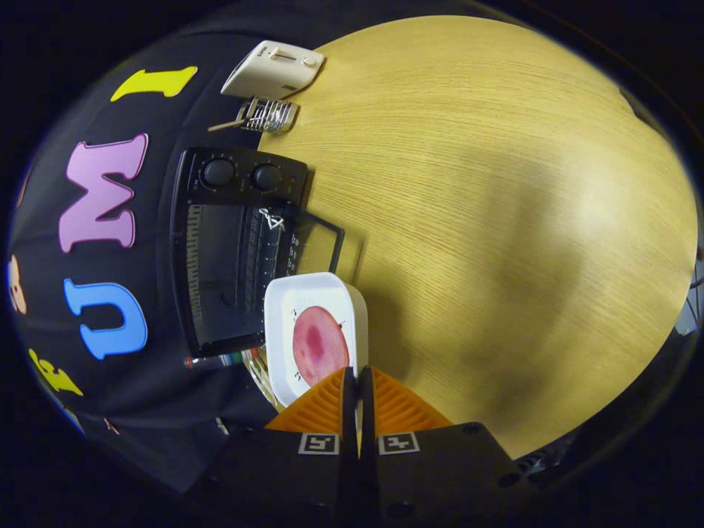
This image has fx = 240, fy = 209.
[INFO] the round wooden table seen at (509, 220) ↔ the spot at (431, 273) distance: 9.3 centimeters.
[INFO] the spot at (267, 391) / the wooden handle seen at (225, 125) distance: 75.5 centimeters.
[INFO] the spot at (334, 243) to the spot at (203, 156) straight line: 21.2 centimeters.
[INFO] the spot at (431, 273) depth value: 21.9 centimeters.
[INFO] the spot at (197, 380) depth estimate: 69.9 centimeters.
[INFO] farther item, the round wooden table seen at (509, 220) vs the wooden handle seen at (225, 125): The wooden handle.
[INFO] the spot at (197, 380) ↔ the spot at (438, 389) distance: 93.7 centimeters.
